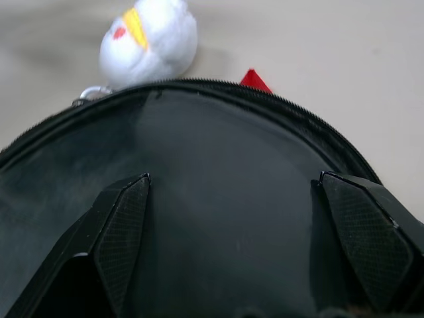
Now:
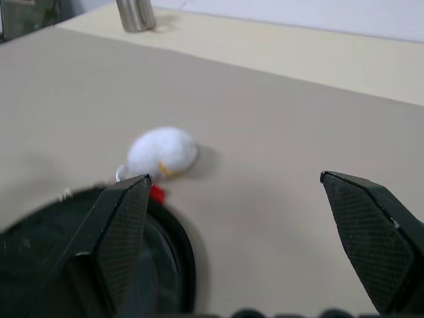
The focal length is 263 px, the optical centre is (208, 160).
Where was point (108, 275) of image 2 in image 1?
on the gripper
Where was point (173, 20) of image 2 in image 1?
out of view
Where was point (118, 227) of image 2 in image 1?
on the gripper
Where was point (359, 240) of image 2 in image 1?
on the gripper
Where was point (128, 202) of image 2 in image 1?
on the gripper
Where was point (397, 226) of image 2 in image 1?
on the gripper
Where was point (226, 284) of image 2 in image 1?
hidden
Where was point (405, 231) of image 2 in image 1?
on the gripper
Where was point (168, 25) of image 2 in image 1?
out of view
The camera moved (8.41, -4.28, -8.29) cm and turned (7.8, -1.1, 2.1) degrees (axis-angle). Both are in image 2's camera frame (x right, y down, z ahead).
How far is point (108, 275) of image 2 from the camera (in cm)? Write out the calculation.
In image 1: it moves with the camera, so can't triangulate
Depth by eye ≈ 6.4 cm
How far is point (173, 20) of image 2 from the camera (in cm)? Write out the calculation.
In image 1: out of view, so can't triangulate
Depth by eye ≈ 63.8 cm
